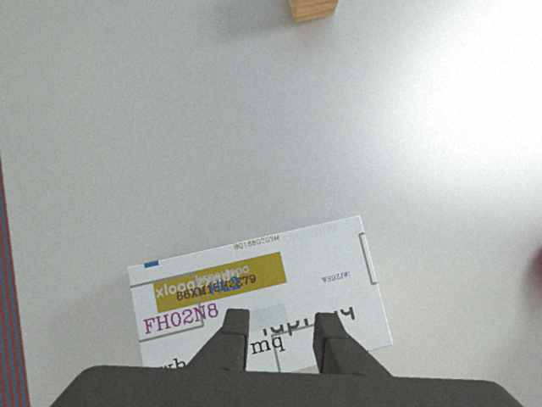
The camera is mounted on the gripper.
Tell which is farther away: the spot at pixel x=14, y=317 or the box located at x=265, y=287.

The spot at pixel x=14, y=317

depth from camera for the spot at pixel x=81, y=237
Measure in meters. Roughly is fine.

Roughly 0.21 m

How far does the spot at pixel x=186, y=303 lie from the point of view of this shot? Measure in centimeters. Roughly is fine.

Roughly 18 cm

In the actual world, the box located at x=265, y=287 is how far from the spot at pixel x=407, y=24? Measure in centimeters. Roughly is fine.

Roughly 24 cm

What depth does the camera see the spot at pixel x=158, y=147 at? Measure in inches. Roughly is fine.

Roughly 9 in

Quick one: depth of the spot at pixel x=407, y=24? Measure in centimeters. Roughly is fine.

Roughly 25 cm

